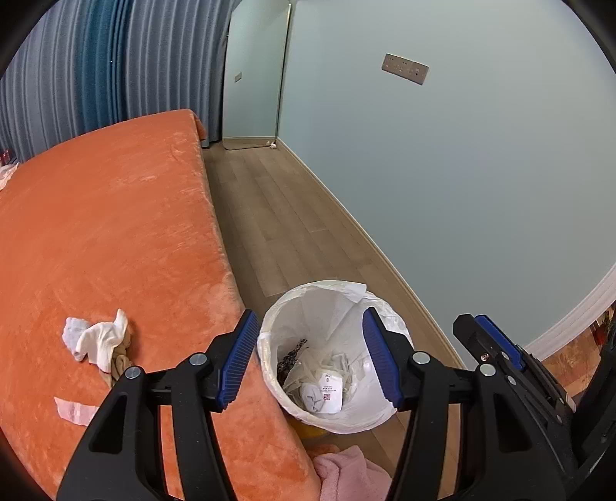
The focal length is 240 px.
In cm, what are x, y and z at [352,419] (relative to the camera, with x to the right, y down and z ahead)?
(6.3, 24.4, 27.6)

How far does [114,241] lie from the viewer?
0.411 m

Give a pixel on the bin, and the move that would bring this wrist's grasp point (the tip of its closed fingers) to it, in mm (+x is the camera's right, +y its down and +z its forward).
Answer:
[270,328], offset (-57, 80, 208)

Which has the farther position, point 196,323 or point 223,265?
point 223,265

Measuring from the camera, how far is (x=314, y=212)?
142.0 cm

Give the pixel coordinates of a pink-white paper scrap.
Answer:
(75, 411)

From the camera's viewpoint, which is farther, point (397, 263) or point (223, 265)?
point (397, 263)

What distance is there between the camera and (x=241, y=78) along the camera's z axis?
1496 millimetres

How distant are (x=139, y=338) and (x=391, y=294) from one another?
3.469 ft

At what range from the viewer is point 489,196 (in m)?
0.636

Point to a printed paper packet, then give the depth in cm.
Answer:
(331, 389), 46.4 cm

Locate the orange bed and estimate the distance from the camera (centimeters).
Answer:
(116, 212), 46.8 centimeters

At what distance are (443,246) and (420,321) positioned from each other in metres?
0.383

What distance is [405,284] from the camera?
3.545 feet

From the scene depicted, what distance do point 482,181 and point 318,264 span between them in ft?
2.675

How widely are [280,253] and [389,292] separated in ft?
1.871

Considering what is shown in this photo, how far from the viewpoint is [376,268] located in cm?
120.4

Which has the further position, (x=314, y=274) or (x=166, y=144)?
(x=314, y=274)

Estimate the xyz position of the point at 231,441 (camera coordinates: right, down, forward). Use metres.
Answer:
(-0.105, 0.259, 0.232)

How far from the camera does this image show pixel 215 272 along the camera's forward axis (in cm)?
43.4

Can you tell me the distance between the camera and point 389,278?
1149mm

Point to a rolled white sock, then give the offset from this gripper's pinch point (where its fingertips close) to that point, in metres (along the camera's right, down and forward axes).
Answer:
[313,397], offset (0.010, 0.278, 0.308)
